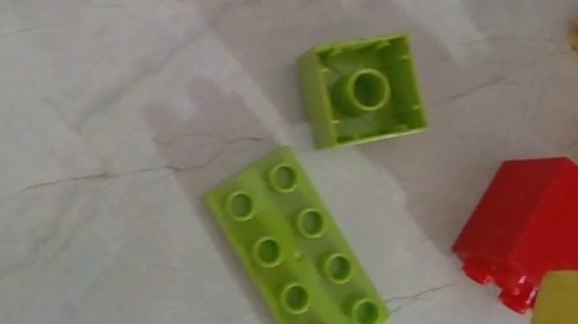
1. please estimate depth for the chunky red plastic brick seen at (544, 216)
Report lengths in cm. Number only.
17.4
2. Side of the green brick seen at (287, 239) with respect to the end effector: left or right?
right
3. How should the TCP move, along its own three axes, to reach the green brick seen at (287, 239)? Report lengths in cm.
right by 1.6, then down by 5.0, then forward by 7.4
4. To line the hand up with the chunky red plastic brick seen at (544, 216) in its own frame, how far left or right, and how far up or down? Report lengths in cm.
right by 9.2, then down by 4.0
